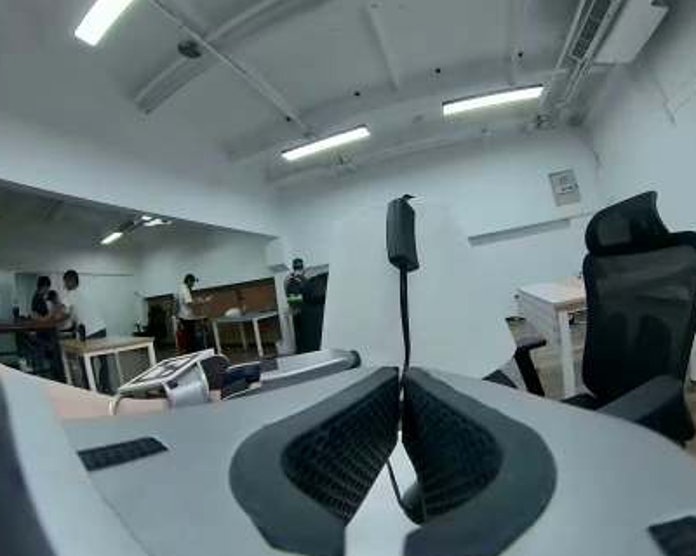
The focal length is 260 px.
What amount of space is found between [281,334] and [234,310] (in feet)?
3.466

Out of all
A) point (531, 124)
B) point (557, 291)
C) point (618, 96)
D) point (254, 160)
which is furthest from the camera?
point (254, 160)

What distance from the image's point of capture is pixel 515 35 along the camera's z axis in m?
1.635

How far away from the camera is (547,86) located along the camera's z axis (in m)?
2.001

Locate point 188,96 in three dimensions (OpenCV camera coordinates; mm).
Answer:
(-1997, -2048, 2553)

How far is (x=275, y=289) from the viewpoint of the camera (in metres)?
4.873

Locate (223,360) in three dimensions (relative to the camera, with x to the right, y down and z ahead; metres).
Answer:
(-0.100, 0.067, 0.207)

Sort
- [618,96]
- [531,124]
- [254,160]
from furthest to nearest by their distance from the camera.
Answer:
[254,160] → [531,124] → [618,96]

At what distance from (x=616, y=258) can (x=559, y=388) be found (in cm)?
140.0

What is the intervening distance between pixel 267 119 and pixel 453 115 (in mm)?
2620

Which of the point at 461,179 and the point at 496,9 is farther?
the point at 461,179

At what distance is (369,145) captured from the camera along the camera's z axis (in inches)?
145.53

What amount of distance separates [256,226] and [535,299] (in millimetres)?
4152

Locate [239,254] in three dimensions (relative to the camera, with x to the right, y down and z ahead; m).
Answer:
(-2.019, -0.399, 4.847)

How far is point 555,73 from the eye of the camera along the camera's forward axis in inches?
69.89

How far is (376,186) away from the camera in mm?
4054

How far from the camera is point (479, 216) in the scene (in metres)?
3.408

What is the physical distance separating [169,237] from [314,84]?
4.547m

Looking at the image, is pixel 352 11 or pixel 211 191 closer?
pixel 352 11

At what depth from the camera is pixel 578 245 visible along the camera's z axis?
9.265 ft

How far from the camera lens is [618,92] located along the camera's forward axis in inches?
63.00

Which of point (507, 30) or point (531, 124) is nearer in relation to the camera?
point (507, 30)

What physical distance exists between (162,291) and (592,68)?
828.0 cm
